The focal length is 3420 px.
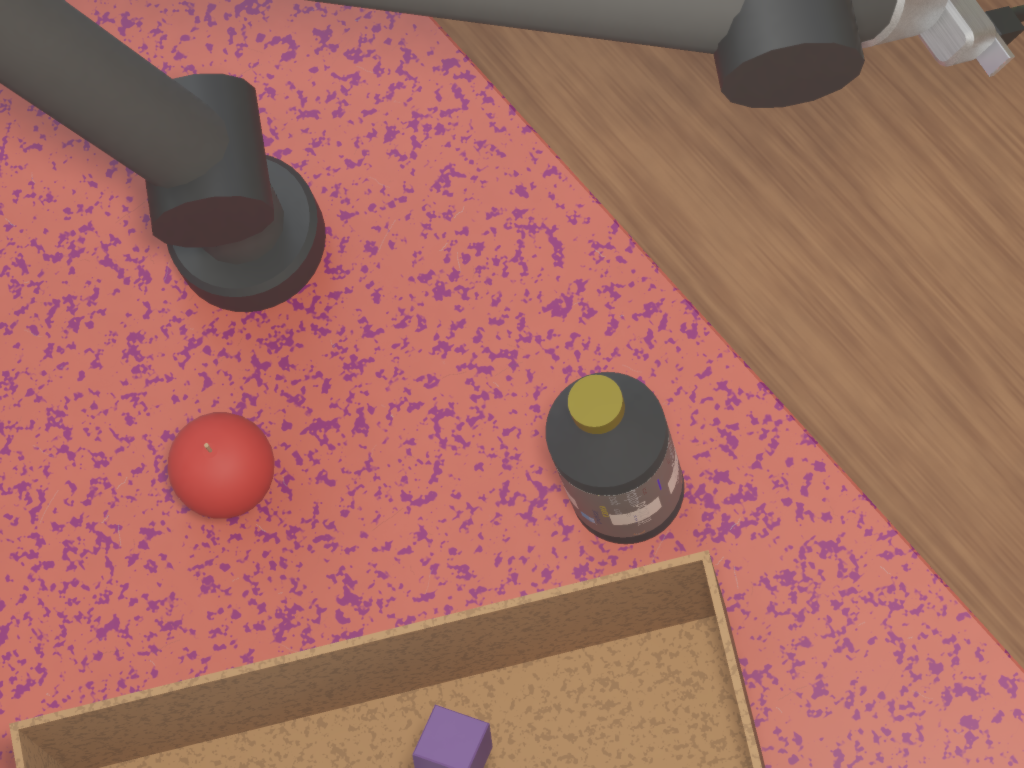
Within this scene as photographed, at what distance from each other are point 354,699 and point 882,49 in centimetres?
103.6

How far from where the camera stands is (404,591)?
201.9 cm

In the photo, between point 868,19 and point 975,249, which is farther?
point 975,249

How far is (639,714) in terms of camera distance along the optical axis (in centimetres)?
197.2

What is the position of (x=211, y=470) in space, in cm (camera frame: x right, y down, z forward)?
(-17.6, 5.1, 199.9)

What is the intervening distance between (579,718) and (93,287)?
412mm

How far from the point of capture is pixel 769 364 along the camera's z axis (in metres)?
2.75

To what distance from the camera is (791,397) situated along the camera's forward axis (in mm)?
2740

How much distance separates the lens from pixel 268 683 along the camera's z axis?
1919 mm

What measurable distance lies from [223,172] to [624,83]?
0.95 meters

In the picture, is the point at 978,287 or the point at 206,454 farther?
the point at 978,287

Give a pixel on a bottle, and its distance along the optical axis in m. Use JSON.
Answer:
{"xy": [615, 457], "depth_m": 1.889}

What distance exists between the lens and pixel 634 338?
6.726 ft

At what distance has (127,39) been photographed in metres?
2.16

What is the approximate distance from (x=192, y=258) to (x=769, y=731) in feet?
1.48

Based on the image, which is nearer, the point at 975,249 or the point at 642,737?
the point at 642,737

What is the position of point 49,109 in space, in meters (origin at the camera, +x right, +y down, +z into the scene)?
(-0.247, -0.146, 1.825)

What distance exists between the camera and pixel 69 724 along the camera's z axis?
1.91 meters
